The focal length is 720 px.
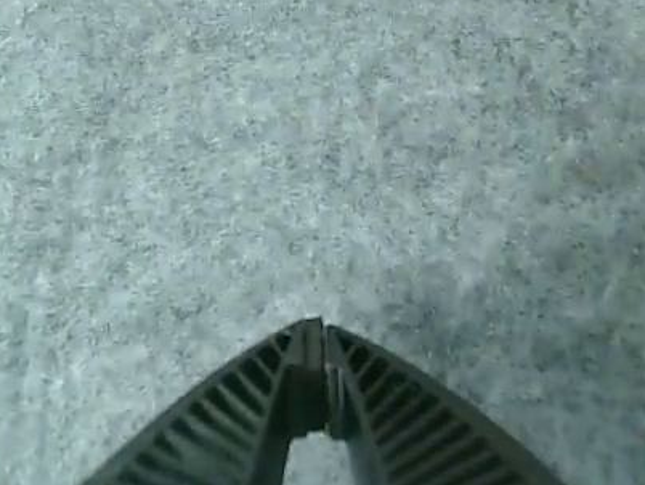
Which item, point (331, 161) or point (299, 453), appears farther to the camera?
point (331, 161)

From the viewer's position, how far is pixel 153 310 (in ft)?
0.596

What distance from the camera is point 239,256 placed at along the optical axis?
183 mm

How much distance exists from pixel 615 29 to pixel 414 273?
87 mm

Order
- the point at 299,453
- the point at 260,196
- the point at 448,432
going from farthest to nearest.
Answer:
the point at 260,196, the point at 299,453, the point at 448,432

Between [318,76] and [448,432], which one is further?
[318,76]

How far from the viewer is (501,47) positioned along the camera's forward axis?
7.58 inches

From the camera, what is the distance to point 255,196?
0.618 ft

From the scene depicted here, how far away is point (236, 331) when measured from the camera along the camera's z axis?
17.6cm

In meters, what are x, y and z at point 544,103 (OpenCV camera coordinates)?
(0.058, -0.036, 0.184)

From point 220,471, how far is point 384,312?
83 mm

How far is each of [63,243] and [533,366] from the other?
0.122 meters

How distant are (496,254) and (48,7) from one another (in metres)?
0.152

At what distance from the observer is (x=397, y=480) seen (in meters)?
0.092

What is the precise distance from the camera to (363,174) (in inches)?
7.30

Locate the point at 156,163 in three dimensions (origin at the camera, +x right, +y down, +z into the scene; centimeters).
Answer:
(-4.4, -2.1, 19.6)

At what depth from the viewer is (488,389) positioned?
0.162m

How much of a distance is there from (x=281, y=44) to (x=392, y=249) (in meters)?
0.070

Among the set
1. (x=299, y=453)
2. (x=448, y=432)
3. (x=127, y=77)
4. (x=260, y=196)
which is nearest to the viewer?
(x=448, y=432)

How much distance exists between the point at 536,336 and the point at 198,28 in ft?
0.420

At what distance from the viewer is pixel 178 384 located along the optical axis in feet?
0.570

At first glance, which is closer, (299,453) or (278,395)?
(278,395)

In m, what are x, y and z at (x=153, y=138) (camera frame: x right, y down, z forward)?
(-0.046, -0.028, 0.200)
